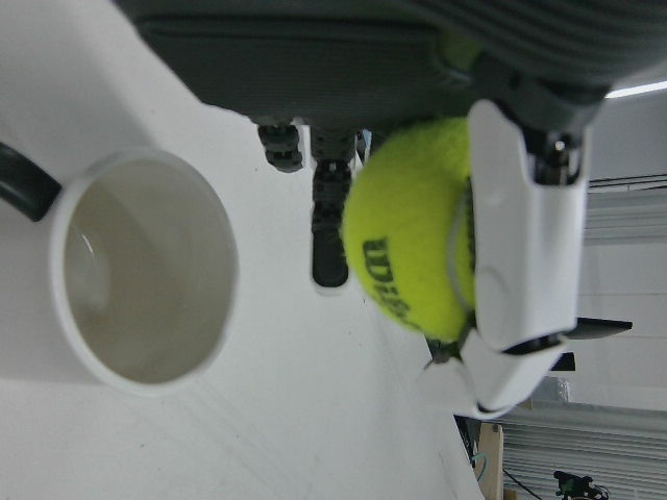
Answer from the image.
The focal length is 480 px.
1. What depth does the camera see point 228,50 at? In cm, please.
Approximately 8.0 cm.
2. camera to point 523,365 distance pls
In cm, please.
Approximately 9.1 cm.
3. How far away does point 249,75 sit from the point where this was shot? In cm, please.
Approximately 8.5 cm.
